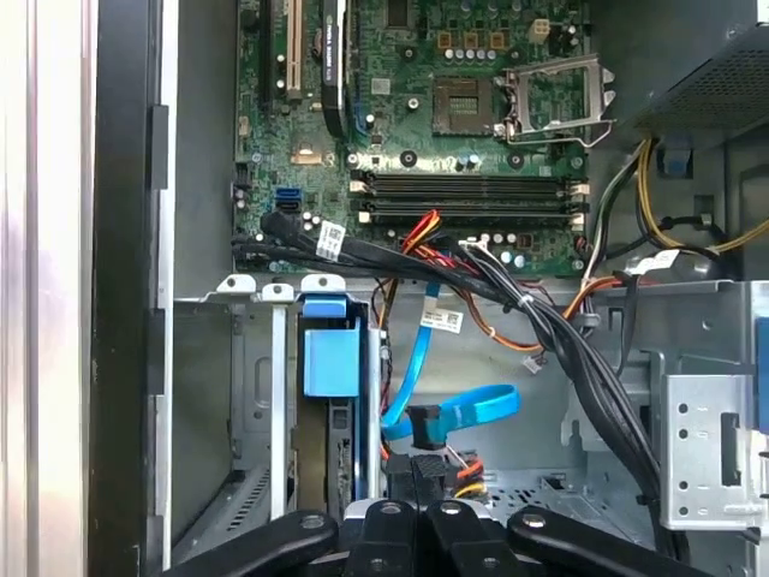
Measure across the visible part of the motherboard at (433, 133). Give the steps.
Physical span ≈ 23.5 cm
Edge pixels: (236, 127), (583, 139)
Apparent span = √((583 − 236)² + (139 − 127)²) = 347 px
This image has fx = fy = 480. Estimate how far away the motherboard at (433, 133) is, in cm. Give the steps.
Depth = focal length × physical span / apparent span = 480 × 23.5 / 347 = 32.5 cm
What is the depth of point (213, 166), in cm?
28.7
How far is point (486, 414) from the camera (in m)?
0.204
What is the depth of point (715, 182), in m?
0.344
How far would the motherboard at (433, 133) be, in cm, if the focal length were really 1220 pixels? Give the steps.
Depth = focal length × physical span / apparent span = 1220 × 23.5 / 347 = 82.6 cm
